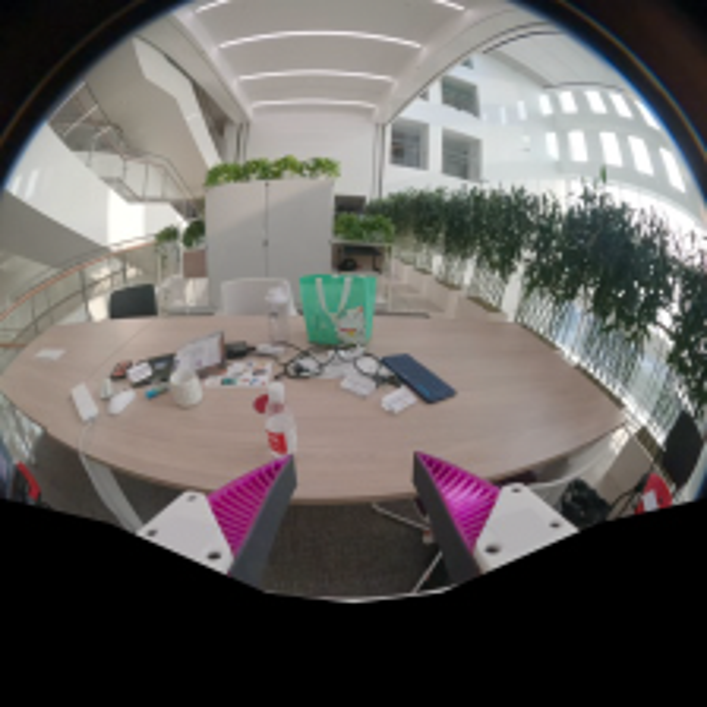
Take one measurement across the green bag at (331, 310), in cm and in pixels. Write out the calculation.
True size ≈ 24.9 cm
Edge pixels: (304, 310), (374, 310)
Apparent size = 374 − 304 = 70 px
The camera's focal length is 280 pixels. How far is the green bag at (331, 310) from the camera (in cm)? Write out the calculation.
Depth = focal length × true size / apparent size = 280 × 24.9 / 70 = 99.6 cm
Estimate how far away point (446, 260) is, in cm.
377.4
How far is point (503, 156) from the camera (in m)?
3.928
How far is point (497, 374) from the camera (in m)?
0.921
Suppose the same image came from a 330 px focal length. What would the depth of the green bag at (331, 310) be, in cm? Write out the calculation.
Depth = focal length × true size / apparent size = 330 × 24.9 / 70 = 117.4 cm
